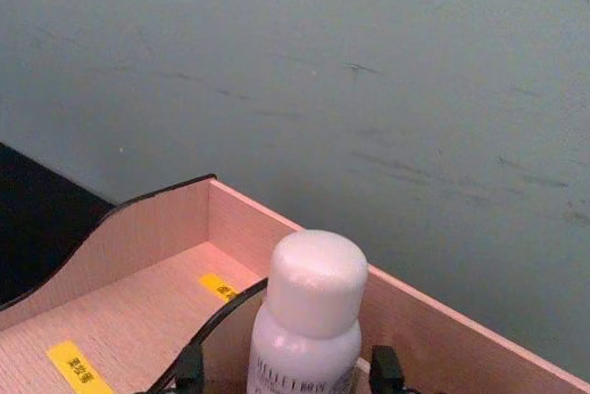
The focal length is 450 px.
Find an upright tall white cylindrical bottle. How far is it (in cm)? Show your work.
Pixel: (305, 338)
Edges: (251, 335), (359, 347)
Apparent span = sqrt((359 - 251)**2 + (347 - 335)**2) = 109 px
Actual span ~ 4.2 cm
Distance from the camera = focal length * actual span / apparent span = 450 * 4.2 / 109 = 17.3 cm
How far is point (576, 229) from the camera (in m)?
0.26
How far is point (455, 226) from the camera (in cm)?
30.6
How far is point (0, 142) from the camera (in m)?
0.69
